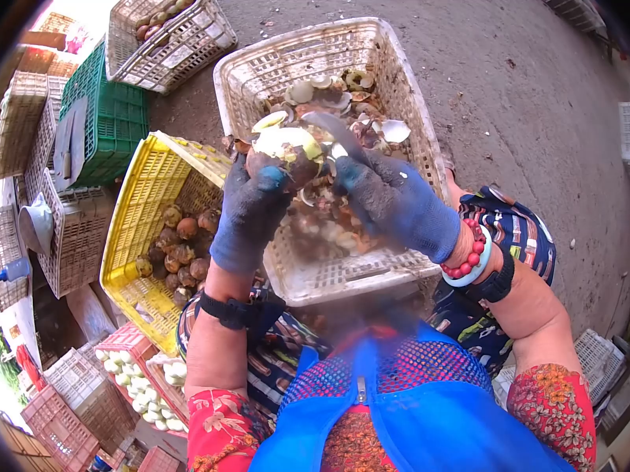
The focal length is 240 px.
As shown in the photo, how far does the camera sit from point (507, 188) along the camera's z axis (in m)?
0.630

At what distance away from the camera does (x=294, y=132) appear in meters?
0.218

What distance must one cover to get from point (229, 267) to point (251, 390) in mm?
220

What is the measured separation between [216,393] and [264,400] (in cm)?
12.0

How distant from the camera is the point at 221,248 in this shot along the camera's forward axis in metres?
0.247

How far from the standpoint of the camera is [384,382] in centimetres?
21.2

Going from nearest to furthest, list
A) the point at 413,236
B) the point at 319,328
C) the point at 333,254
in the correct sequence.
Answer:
the point at 413,236 < the point at 333,254 < the point at 319,328

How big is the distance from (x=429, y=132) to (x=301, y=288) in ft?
1.270

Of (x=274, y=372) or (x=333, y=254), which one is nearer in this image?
(x=274, y=372)

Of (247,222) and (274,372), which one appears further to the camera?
(274,372)

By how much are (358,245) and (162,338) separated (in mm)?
617

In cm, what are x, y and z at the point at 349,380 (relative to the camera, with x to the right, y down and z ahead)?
(3.7, 15.8, 23.2)

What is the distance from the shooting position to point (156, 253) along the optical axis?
69.9 centimetres

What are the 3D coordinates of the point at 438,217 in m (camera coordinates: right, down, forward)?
(0.107, -0.017, 0.191)

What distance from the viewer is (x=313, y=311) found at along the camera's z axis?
0.772m

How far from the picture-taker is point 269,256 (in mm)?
438

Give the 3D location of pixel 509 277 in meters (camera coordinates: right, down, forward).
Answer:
(0.196, 0.038, 0.184)

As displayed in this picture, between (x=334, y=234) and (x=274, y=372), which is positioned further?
(x=334, y=234)

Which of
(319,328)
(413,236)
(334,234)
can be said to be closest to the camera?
(413,236)

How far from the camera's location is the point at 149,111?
0.668 m

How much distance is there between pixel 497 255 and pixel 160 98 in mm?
1039

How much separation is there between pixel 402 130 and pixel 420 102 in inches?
4.30

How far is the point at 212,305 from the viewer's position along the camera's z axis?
0.839ft
